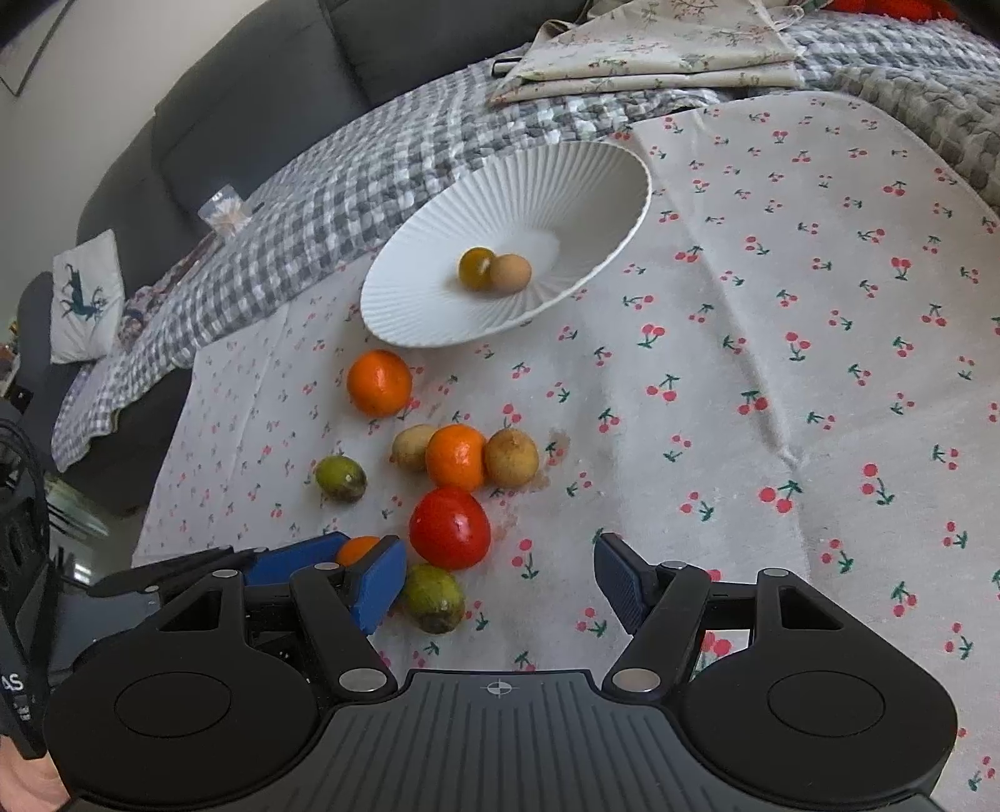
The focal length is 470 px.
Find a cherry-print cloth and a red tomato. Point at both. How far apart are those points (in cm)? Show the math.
Cherry-print cloth: pixel (772, 385), depth ≈ 18.6 cm
Red tomato: pixel (449, 525), depth ≈ 20.1 cm
Difference across the image ≈ 15.9 cm
Depth difference = 20.1 - 18.6 = 1.5 cm
Straight-line distance = sqrt(difference across the image^2 + depth difference^2) = sqrt(15.9^2 + 1.5^2) = 16.0 cm
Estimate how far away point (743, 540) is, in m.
0.161
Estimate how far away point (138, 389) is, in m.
0.626
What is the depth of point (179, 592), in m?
0.167
